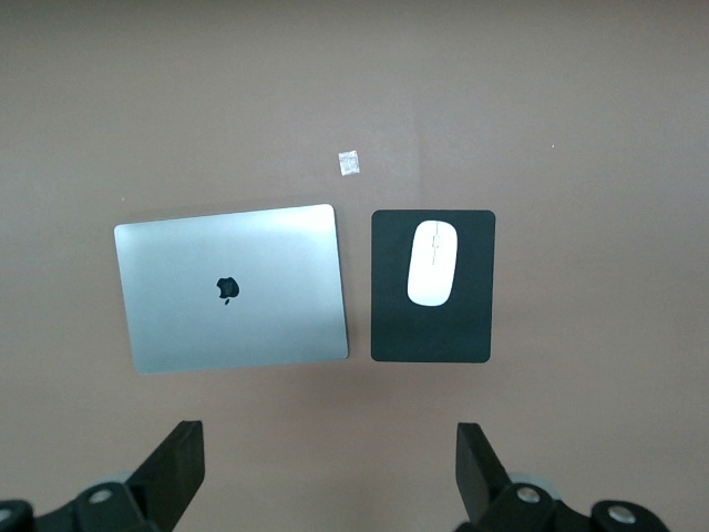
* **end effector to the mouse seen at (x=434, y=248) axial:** 41.6 cm.
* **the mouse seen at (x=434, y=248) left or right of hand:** Right.
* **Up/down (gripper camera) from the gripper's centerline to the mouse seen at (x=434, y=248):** Up.
